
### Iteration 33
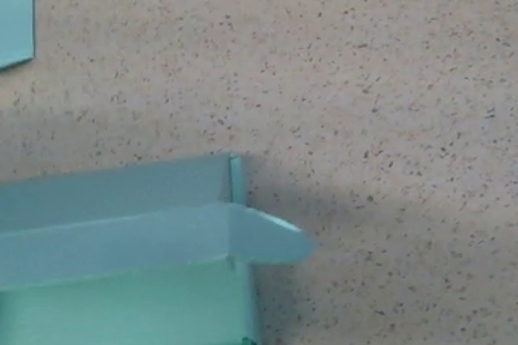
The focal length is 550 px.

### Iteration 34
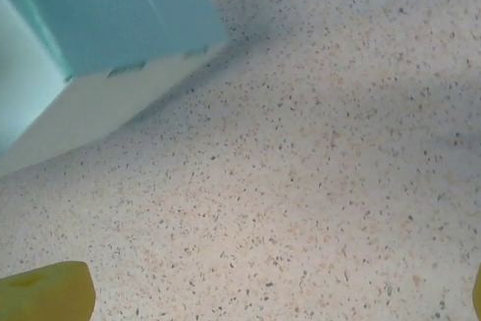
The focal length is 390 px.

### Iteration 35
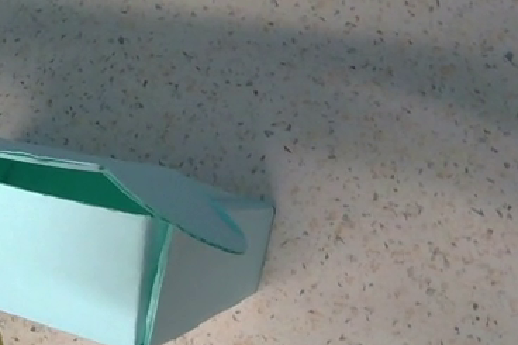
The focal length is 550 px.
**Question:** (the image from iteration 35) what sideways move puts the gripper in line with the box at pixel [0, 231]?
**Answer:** 0.077 meters to the left


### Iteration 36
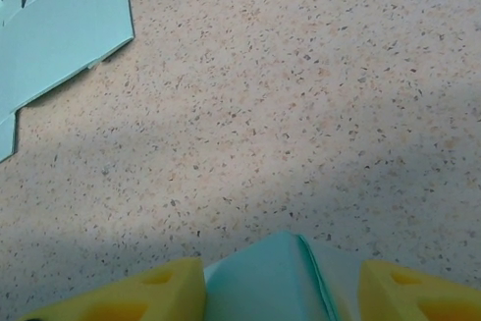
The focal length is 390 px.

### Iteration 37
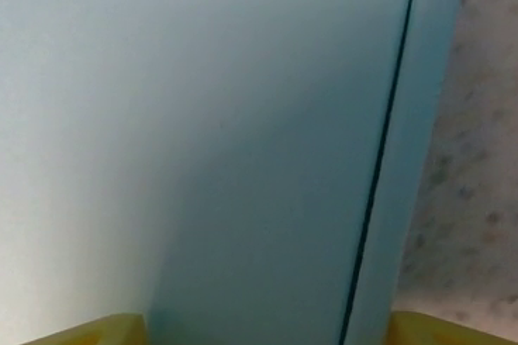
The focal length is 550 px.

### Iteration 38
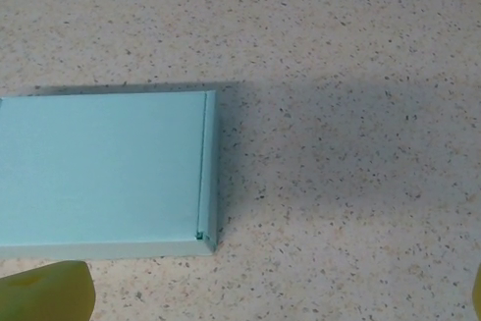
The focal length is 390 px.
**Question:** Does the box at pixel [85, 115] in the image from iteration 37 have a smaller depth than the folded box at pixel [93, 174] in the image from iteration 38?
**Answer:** yes

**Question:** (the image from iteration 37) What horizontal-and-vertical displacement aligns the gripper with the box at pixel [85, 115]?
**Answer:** 0.031 meters to the left, then 0.033 meters up

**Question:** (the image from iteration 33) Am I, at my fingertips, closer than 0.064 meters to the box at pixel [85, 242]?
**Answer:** no

